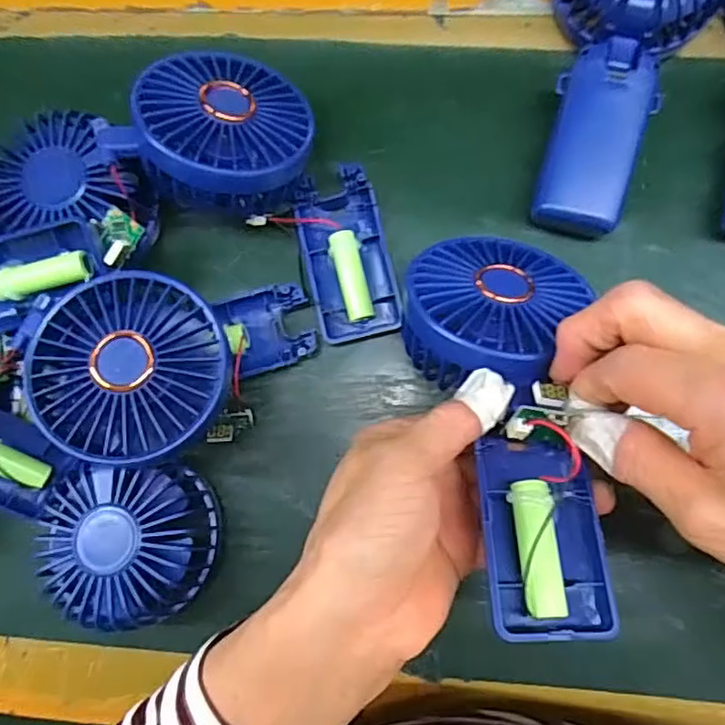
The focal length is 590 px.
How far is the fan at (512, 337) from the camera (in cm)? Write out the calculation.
Endpoints: (491, 237), (522, 642)
Real size ≈ 16.5 cm
Size in the image = sqrt((522 - 491)^2 + (642 - 237)^2) = 406 px
Depth = focal length * real size / size in the image = 590 * 16.5 / 406 = 24.0 cm
